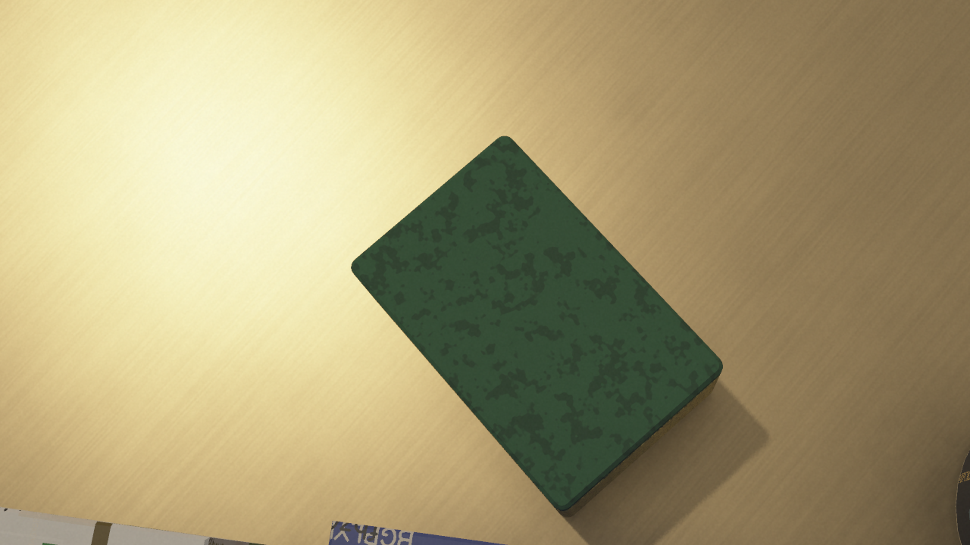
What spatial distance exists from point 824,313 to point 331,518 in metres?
0.154

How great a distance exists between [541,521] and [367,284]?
0.084 meters

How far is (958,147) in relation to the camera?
1.195 ft

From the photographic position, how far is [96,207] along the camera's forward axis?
389 millimetres

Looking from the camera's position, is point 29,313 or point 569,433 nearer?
point 569,433

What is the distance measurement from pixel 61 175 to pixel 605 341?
18.7cm

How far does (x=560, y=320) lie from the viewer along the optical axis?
32.6 centimetres

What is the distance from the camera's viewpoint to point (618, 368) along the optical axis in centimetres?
32.2

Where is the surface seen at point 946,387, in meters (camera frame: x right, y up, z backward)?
(0.130, -0.032, -0.347)

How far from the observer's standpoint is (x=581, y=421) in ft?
1.047

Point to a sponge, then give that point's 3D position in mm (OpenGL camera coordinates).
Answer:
(538, 325), at (14, -14, -327)

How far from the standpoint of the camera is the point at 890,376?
1.148 ft

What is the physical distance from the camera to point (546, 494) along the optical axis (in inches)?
12.44

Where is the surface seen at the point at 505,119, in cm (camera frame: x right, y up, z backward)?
(0.6, 4.7, -38.2)

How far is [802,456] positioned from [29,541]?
20.6 centimetres

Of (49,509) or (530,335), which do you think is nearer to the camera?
(530,335)

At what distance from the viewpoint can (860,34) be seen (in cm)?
37.6
